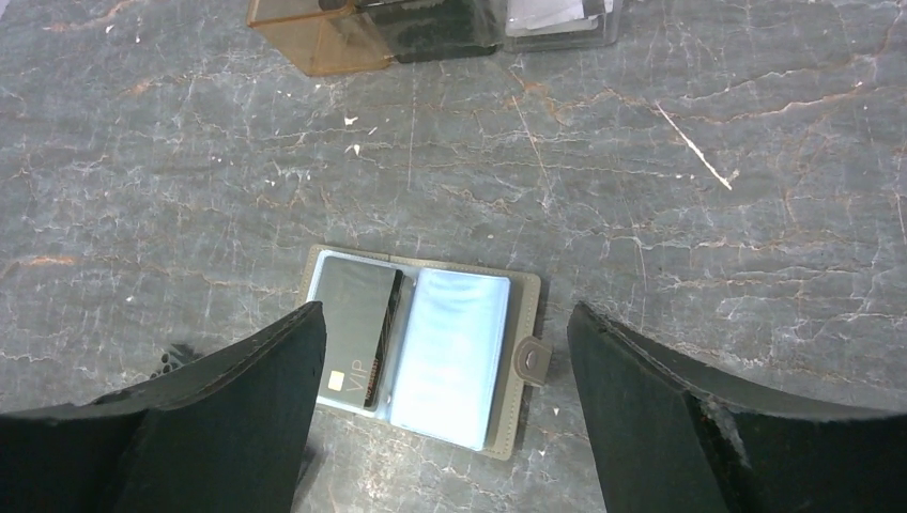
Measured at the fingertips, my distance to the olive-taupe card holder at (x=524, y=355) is 9.7cm.
